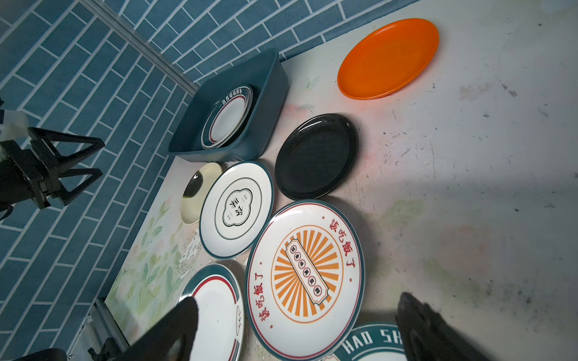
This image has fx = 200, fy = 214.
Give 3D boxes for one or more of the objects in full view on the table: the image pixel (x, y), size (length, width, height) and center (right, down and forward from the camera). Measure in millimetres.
1. black plate: [318, 155]; [147, 129, 20]; [43, -35, 338] mm

